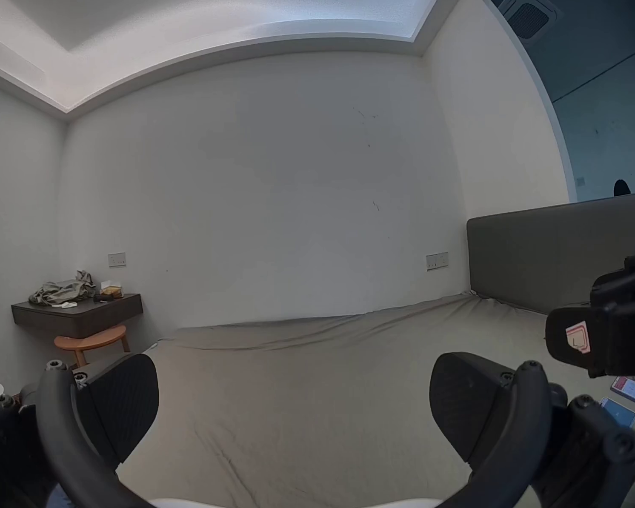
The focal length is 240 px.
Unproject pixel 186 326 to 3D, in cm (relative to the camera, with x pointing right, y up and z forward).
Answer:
(-84.0, -49.0, 137.3)

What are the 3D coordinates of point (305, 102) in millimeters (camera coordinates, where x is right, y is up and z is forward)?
(-59, 984, 1370)

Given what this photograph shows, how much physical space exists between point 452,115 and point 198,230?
190.0 centimetres

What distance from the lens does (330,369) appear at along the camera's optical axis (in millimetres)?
846

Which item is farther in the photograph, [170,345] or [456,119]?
[456,119]

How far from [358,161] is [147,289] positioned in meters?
1.623

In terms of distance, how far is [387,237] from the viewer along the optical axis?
1450mm

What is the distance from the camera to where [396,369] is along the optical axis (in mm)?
784

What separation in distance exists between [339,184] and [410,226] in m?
0.525

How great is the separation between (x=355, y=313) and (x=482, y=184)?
1147 millimetres

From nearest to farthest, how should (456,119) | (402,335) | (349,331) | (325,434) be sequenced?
(325,434)
(402,335)
(349,331)
(456,119)

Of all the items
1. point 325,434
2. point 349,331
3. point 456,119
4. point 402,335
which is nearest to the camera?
point 325,434

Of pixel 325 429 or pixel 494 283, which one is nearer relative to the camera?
pixel 325 429

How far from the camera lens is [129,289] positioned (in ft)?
4.359

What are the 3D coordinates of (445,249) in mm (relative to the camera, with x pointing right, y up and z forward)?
(861, 16, 1485)

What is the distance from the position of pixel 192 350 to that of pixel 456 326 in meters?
1.287

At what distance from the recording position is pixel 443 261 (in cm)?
148.6

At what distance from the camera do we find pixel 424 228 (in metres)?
1.467

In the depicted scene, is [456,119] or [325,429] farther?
[456,119]

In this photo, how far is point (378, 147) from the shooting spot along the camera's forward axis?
4.666 feet

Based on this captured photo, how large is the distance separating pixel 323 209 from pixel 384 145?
1.940ft

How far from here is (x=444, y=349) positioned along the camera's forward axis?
33.42 inches

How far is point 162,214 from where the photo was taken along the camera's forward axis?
1331 mm
